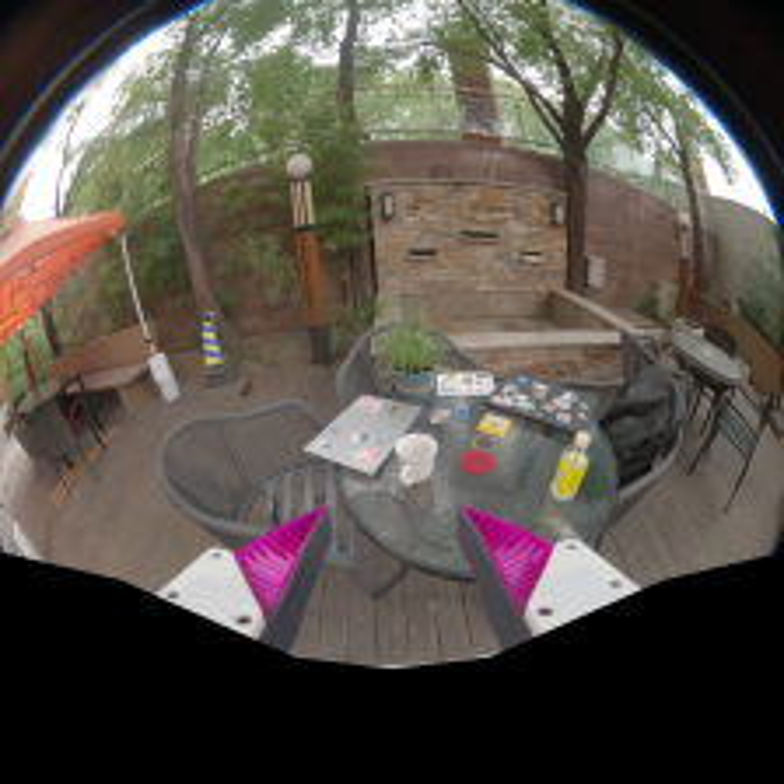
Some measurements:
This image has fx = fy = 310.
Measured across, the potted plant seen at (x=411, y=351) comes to 8.8 inches.
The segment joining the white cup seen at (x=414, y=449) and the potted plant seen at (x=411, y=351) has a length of 13.5 inches.
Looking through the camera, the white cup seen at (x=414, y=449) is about 28.0 inches away.
